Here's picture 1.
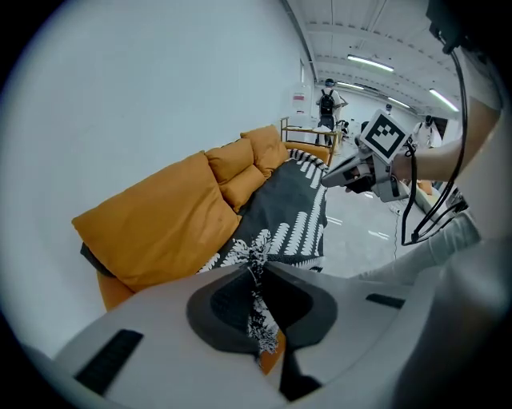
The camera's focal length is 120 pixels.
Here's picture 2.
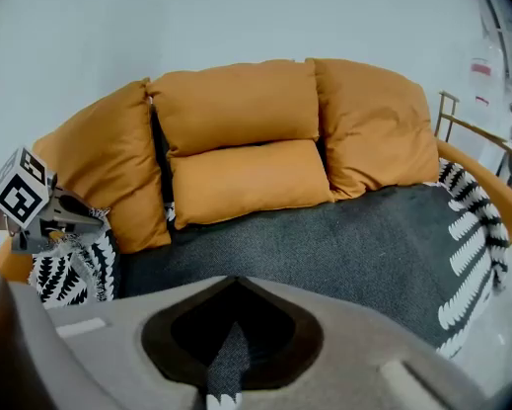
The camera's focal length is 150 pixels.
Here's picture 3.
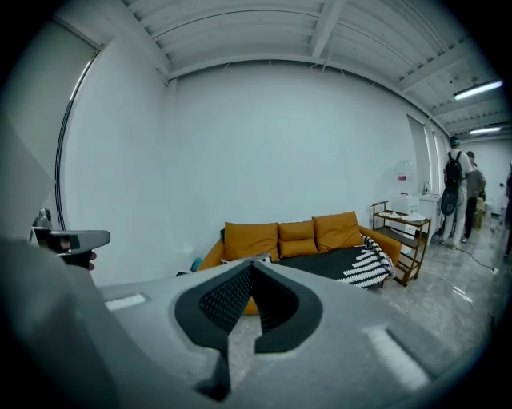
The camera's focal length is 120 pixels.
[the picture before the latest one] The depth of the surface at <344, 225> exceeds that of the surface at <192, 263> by 6.0 cm.
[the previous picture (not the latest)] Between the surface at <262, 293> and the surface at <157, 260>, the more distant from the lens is the surface at <157, 260>.
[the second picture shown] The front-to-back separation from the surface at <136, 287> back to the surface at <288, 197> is 12.1 cm.
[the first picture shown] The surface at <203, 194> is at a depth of 41.7 cm.
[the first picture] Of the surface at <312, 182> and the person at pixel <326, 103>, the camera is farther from the person at pixel <326, 103>.
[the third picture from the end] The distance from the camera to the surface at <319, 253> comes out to 49.3 cm.
